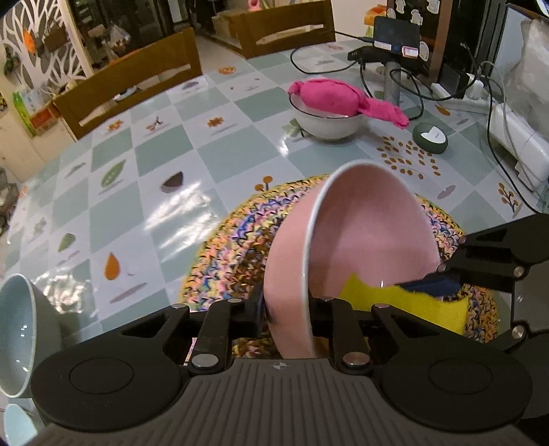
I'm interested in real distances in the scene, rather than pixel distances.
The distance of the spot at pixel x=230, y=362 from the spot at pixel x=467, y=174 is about 40.2 cm.
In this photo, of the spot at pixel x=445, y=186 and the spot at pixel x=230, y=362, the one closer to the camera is the spot at pixel x=230, y=362.
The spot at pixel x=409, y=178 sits 31.1 cm from the camera.
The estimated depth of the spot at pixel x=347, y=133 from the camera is 33.1 cm.
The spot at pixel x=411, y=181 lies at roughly 30.8 cm from the camera.
